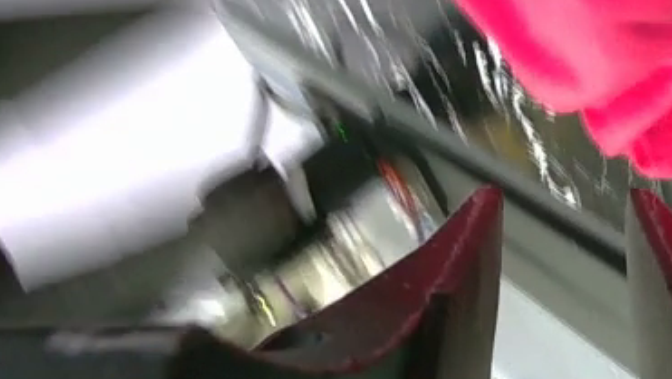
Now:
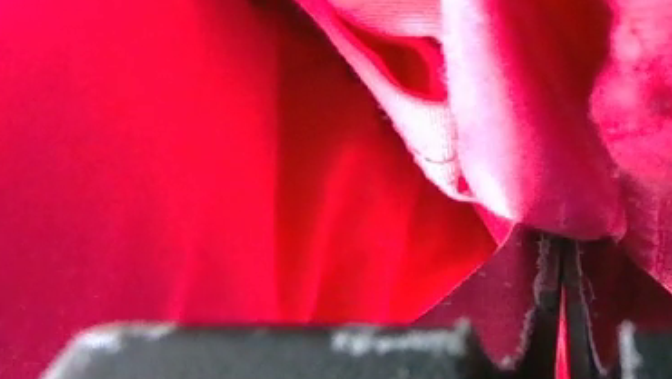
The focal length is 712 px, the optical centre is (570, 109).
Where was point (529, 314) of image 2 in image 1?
on the gripper
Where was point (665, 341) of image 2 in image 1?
on the gripper
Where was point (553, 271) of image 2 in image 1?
on the gripper
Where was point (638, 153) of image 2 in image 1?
moved
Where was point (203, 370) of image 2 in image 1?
on the gripper
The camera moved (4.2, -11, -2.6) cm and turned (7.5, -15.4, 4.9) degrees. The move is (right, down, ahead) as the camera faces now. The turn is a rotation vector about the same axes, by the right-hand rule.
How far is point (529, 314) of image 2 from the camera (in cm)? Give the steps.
In image 1: it moves with the camera, so can't triangulate
Estimated depth ~ 8.2 cm
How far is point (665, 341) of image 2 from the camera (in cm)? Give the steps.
In image 1: it moves with the camera, so can't triangulate
Estimated depth ~ 3.4 cm
